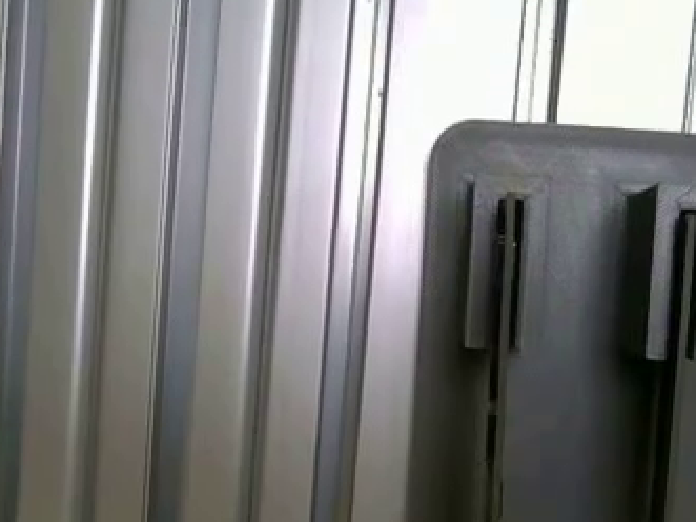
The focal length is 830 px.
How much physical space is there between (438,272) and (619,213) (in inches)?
1.69

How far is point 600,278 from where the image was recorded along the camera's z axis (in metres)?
0.183

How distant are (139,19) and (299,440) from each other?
0.105m

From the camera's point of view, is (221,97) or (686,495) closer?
(686,495)

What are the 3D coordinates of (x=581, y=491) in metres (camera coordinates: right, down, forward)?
(0.053, 0.052, 0.181)

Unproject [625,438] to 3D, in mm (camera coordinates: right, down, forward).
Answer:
(63, 40, 181)

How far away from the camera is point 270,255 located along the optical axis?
0.649 ft

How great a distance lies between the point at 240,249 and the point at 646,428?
0.336ft

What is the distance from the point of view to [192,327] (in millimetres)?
199

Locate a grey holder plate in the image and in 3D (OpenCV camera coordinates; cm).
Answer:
[568, 457], at (5.0, 4.5, 18.2)

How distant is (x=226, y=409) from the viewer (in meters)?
0.196

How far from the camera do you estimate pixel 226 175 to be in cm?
19.9

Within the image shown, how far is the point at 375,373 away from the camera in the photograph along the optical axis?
192mm

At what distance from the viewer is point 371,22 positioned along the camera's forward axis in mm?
199

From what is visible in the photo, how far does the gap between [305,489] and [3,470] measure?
0.241 feet

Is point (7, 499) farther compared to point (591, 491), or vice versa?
point (7, 499)

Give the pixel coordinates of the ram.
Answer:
(493, 428)

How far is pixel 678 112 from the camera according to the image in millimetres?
189

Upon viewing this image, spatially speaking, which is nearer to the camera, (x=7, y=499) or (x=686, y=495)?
(x=686, y=495)
